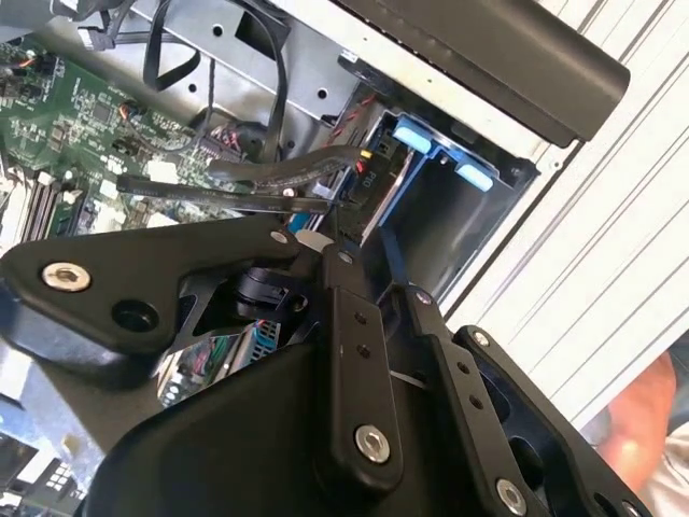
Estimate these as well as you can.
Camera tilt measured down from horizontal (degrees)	66 deg
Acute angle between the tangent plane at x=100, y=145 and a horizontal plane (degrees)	1 deg
